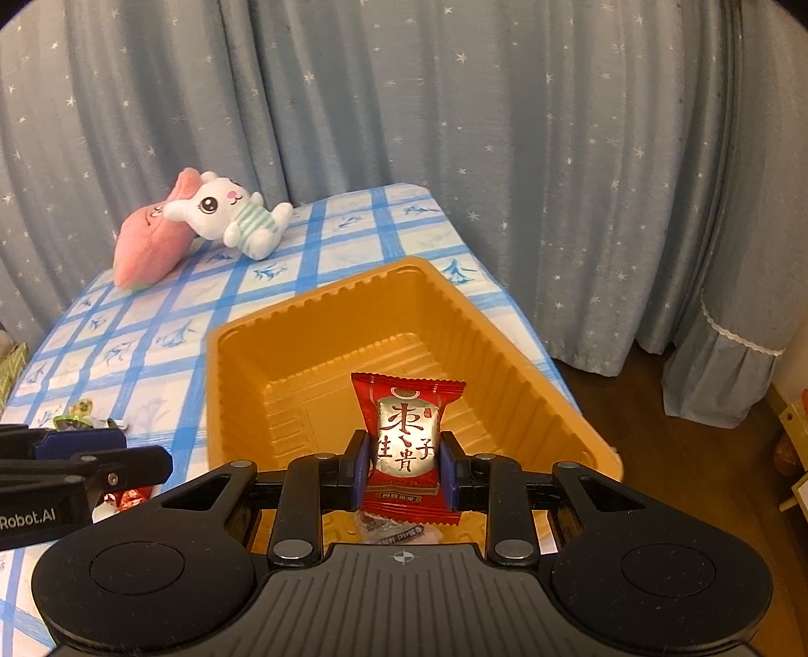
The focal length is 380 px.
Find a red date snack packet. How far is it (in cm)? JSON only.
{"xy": [402, 411], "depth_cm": 13.8}
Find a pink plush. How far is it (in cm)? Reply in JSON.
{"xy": [150, 247], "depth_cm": 49.9}
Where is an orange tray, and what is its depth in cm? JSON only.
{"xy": [282, 400], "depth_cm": 32.9}
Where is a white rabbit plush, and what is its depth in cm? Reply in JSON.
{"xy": [222, 210], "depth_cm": 48.3}
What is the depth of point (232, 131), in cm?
59.1
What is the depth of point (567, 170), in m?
0.83
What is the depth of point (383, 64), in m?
0.60
